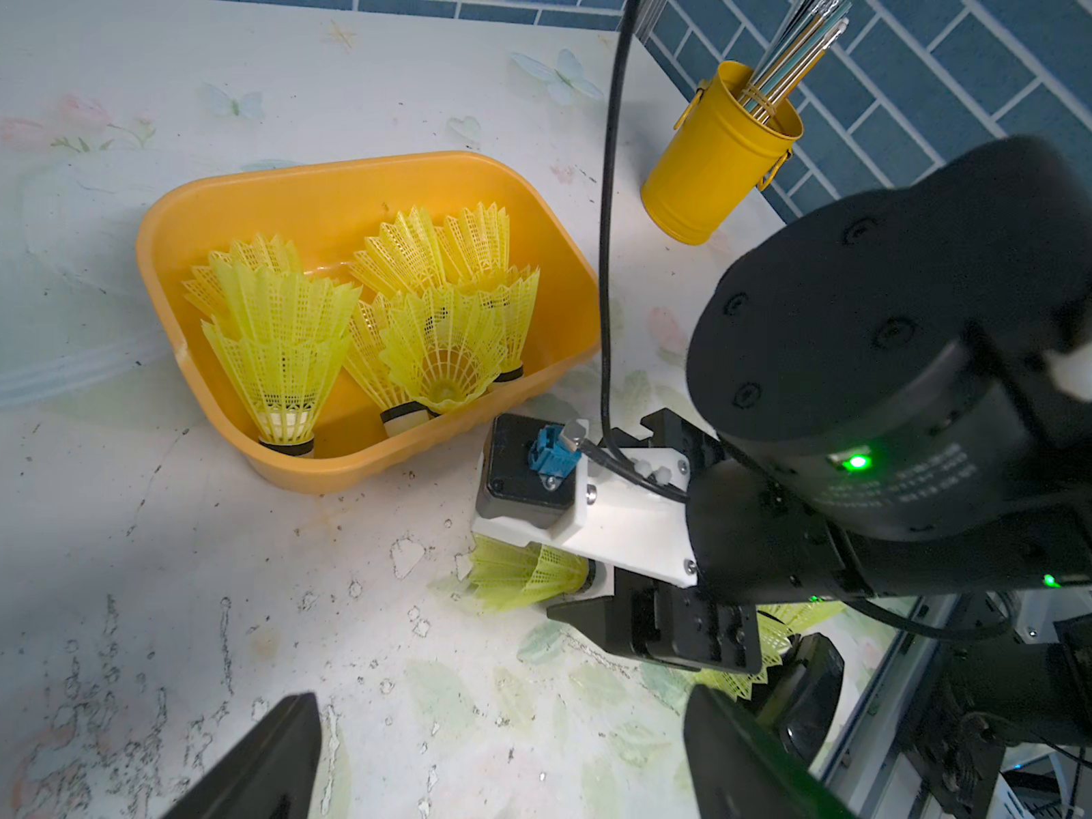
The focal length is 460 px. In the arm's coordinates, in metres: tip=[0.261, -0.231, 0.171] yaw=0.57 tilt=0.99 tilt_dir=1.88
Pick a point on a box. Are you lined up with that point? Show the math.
Box: at (332, 471)
Spot straight below the gripper: (382, 694)
Gap right in the picture ~ -0.040 m
Gap up in the picture ~ 0.082 m
Picture right, in the arm's axes = (cos(yaw), sin(yaw)) = (cos(0.57), sin(0.57)) = (0.842, 0.540)
Picture up, in the arm's axes = (-sin(yaw), cos(yaw)) = (-0.540, 0.842)
Move = gap right * picture right + gap up * picture up = -0.040 * (0.842, 0.540) + 0.082 * (-0.540, 0.842) = (-0.078, 0.047) m
New position = tip + move = (0.261, -0.231) + (-0.078, 0.047) = (0.183, -0.184) m
Length of the move = sqrt((-0.078)**2 + 0.047**2) = 0.091 m
Lined up (within 0.02 m)? 0.091 >= 0.02, so no
